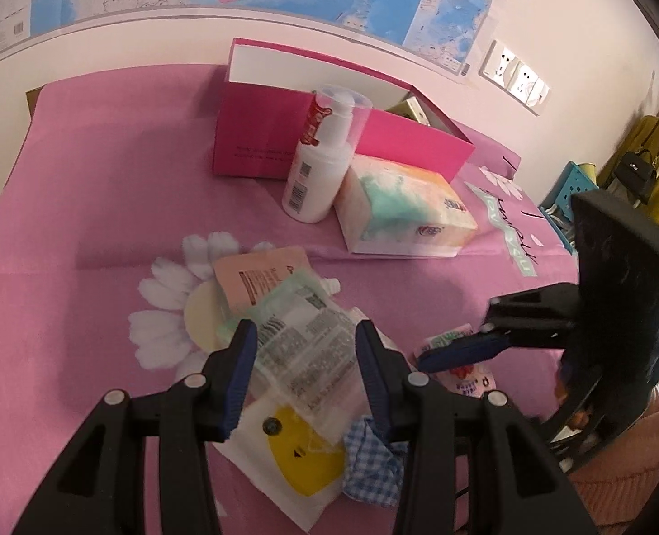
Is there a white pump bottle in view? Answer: yep
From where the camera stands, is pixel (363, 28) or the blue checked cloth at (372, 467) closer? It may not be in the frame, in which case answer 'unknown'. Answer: Going with the blue checked cloth at (372, 467).
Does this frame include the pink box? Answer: yep
